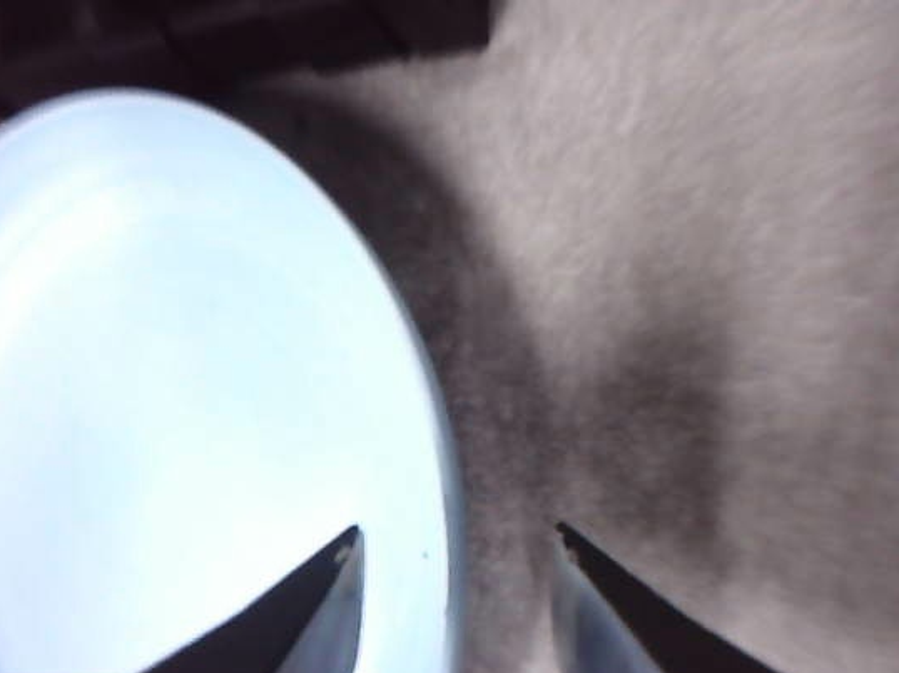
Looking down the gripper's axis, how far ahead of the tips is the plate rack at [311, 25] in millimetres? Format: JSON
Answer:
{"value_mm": 74}
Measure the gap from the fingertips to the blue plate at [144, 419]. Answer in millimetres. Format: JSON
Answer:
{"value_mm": 115}
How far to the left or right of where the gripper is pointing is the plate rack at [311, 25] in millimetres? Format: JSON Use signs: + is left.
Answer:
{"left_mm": 32}
